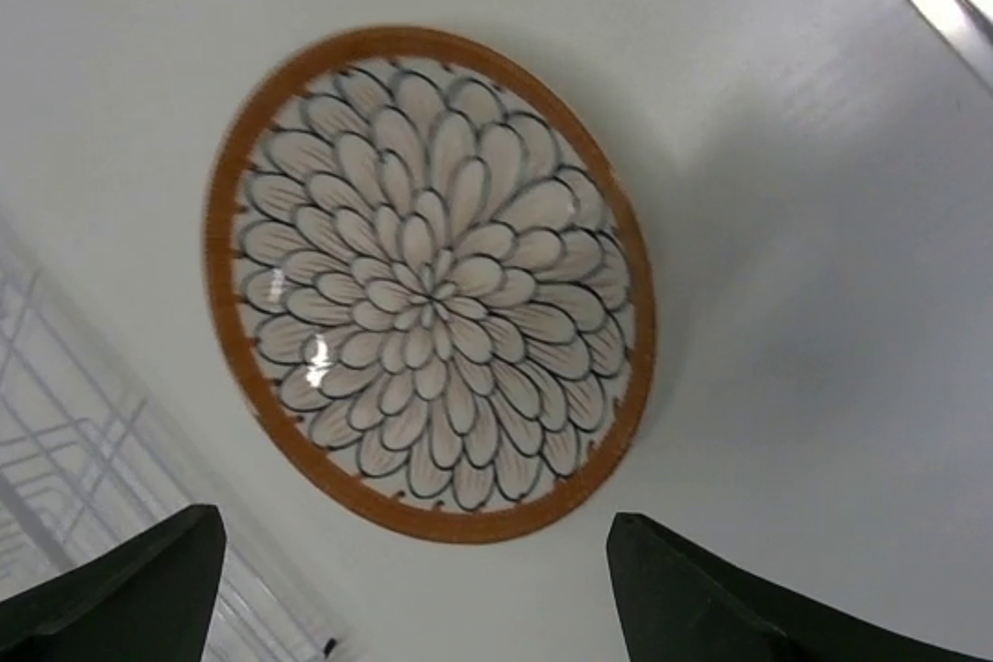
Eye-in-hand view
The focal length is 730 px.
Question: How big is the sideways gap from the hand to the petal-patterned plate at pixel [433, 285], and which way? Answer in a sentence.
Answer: To be in line with the petal-patterned plate at pixel [433, 285], the fingertips should slide 0.8 cm to the right.

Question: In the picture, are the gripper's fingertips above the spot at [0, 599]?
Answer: Yes.

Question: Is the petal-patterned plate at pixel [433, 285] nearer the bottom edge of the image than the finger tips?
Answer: No.

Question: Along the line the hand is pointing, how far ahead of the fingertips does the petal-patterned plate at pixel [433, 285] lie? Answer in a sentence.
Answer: To be level with the petal-patterned plate at pixel [433, 285], the gripper must still advance 16.8 cm.

